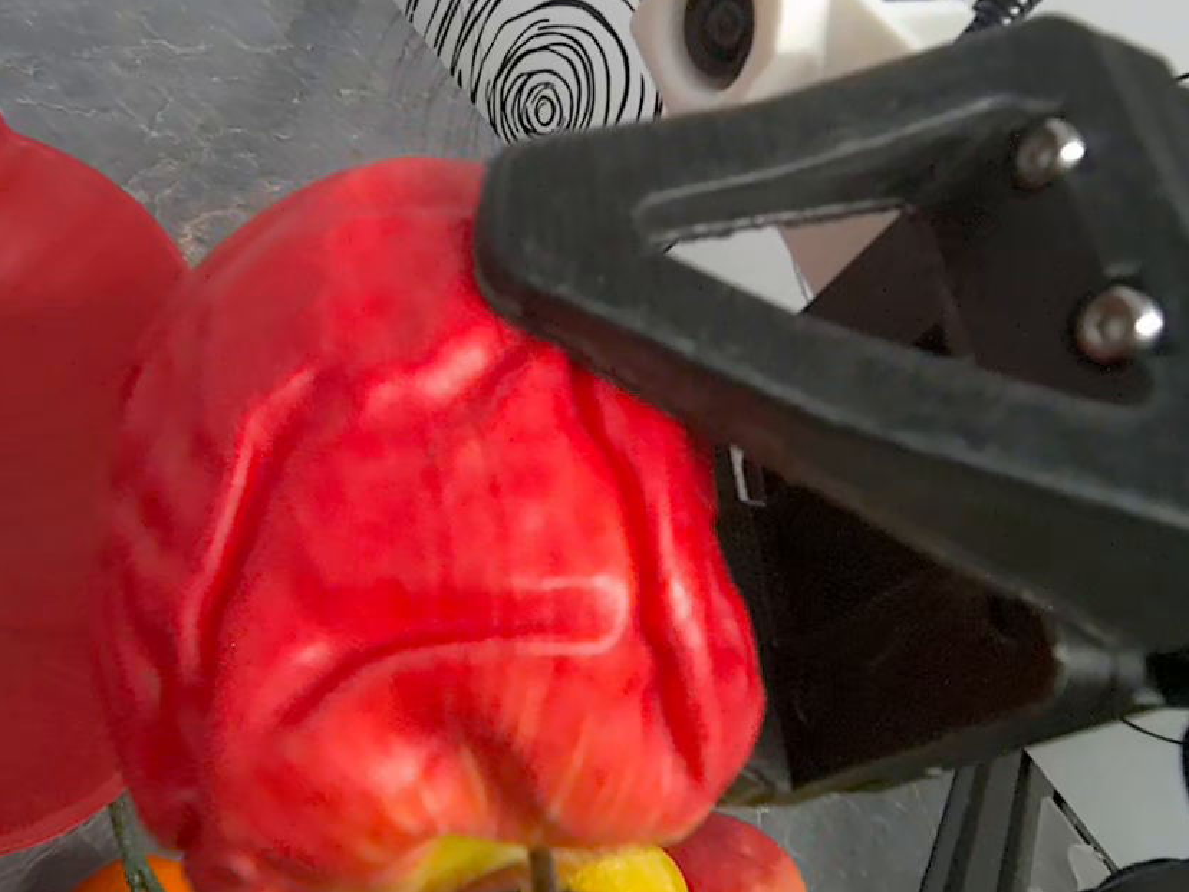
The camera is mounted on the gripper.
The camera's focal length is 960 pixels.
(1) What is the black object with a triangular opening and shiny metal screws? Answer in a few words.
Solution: A gripper finger
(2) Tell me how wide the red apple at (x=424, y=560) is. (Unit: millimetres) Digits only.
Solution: 56
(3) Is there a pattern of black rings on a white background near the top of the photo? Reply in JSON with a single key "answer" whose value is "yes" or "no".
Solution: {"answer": "yes"}
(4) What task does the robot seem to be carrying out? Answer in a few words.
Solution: Picking up produce
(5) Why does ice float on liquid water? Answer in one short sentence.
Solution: Ice floats because it is less dense than liquid water.
